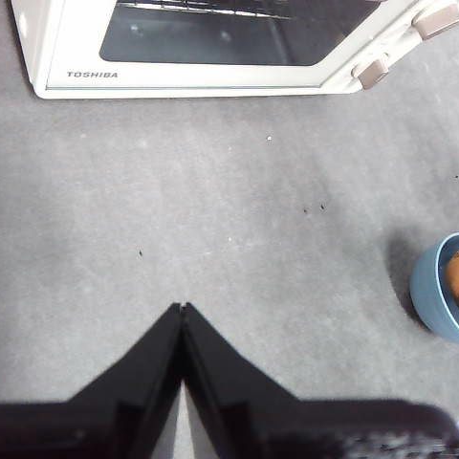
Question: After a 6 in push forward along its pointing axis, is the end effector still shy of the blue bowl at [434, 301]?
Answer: yes

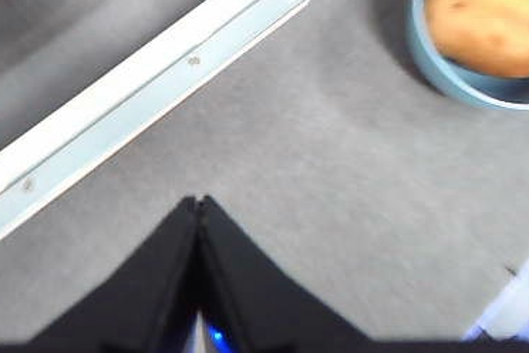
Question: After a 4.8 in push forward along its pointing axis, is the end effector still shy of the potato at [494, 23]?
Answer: yes

